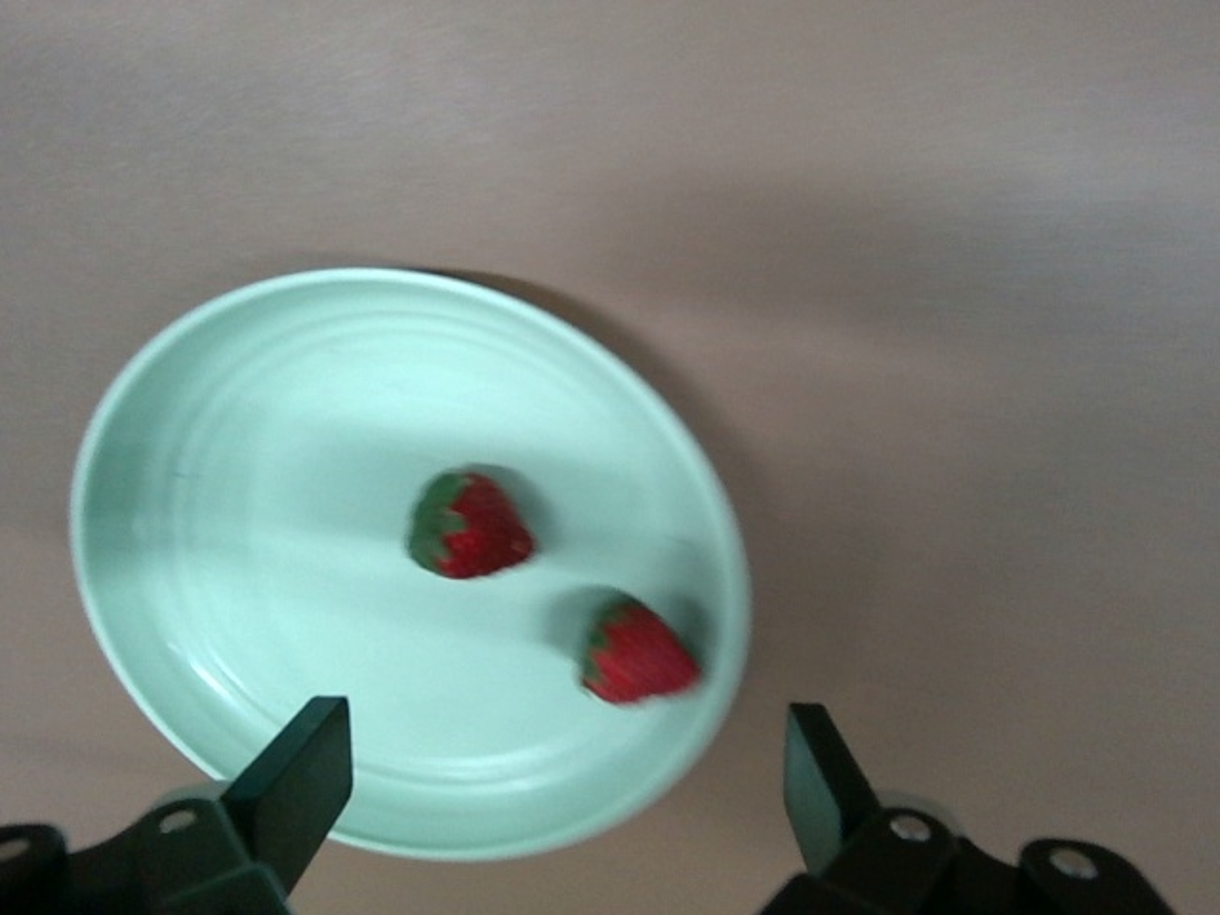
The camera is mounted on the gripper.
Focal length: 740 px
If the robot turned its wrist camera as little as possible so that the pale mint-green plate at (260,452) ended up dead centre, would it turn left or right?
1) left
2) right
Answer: 1) left
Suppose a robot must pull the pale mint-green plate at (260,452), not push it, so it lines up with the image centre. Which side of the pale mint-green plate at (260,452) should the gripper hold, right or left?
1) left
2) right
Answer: 2) right
